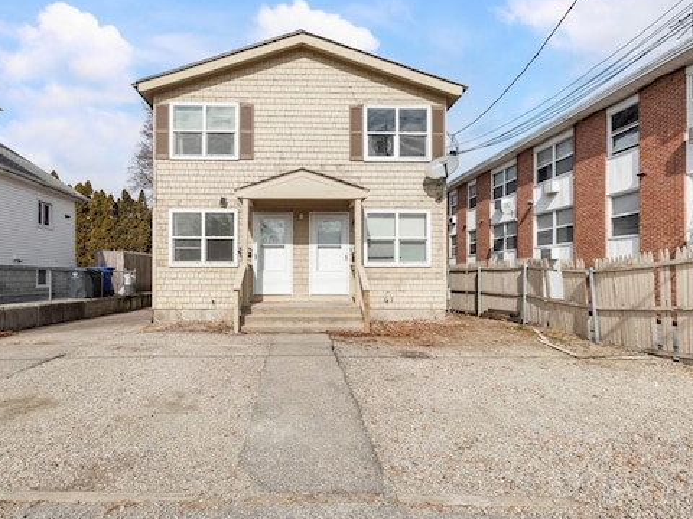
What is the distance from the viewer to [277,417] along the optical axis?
411 centimetres

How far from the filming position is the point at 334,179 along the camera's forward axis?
10.2 meters

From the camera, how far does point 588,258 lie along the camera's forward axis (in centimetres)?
1606

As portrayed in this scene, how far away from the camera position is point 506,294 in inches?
489

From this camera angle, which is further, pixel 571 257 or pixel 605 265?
pixel 571 257

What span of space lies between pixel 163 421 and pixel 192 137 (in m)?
8.57

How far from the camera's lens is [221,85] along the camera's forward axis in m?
10.9

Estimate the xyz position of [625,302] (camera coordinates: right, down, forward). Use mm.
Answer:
(4638, 730, 7819)

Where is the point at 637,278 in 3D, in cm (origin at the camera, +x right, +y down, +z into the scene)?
(460, 33, 749)

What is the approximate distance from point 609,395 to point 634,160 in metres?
11.8

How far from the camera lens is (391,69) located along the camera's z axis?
441 inches

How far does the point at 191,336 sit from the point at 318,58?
7.73 m

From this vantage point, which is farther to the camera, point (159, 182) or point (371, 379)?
point (159, 182)

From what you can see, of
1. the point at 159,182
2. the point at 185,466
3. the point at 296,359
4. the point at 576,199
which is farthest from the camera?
the point at 576,199

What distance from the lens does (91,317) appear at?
13.1 m

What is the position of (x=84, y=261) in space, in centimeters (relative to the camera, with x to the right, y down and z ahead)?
(-1630, 12, 2528)

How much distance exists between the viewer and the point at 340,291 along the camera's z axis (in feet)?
37.1

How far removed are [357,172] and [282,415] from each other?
26.4 ft

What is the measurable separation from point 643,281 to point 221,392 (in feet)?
22.0

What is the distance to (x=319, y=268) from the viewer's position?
11298 mm

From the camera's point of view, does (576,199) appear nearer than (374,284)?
No

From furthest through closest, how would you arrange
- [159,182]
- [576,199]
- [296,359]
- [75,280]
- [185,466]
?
[576,199] → [75,280] → [159,182] → [296,359] → [185,466]

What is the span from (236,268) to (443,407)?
733 cm
